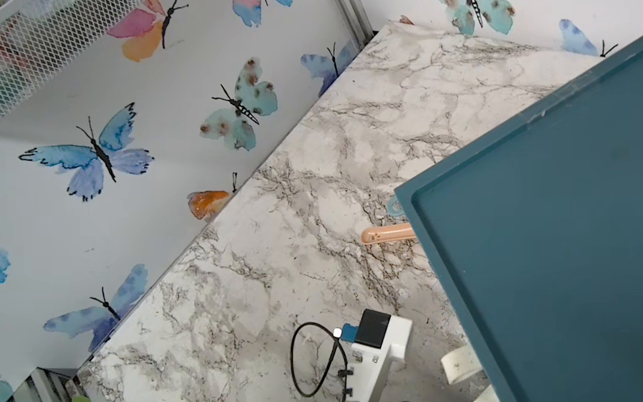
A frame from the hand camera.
Question: distance from the surface at <226, 126> to the surface at <295, 341>? In centimetres, please. Reply in plain English.
Answer: Somewhere around 39.6 cm.

Question: Which of the surface at <196, 265> and the surface at <295, 341> is at the front, depth-wise? Reply in plain English.
Answer: It looks like the surface at <295, 341> is nearer.

Question: the camera and the surface at <376, 190> less than 100 cm apart? (Y/N)
Answer: Y.

Question: Compute the depth of the surface at <400, 162> in camera coordinates. In centimetres, please. Reply in plain English.
Answer: It's roughly 56.0 cm from the lens.

Question: Need depth of the surface at <287, 320> from the camera. In centimetres, please. Reply in plain English.
Answer: 50.9 cm or so.

Question: Please tell me whether the surface at <226, 126> or the surface at <447, 114> is farther from the camera. Reply in plain English.
Answer: I think the surface at <226, 126>.

